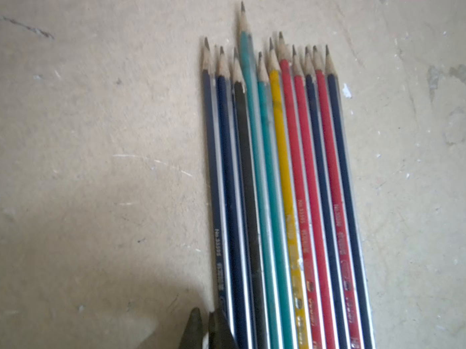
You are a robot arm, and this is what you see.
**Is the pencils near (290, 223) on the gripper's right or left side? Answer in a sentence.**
The pencils near (290, 223) are positioned to the gripper's right.

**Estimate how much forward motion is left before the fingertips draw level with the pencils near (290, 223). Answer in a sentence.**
Counting only the direction the gripper points, the pencils near (290, 223) are ahead of the jaw tips by 33 millimetres.

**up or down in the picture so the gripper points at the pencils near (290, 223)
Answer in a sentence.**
Seen from the hand camera, aiming at the pencils near (290, 223) calls for a shift up.

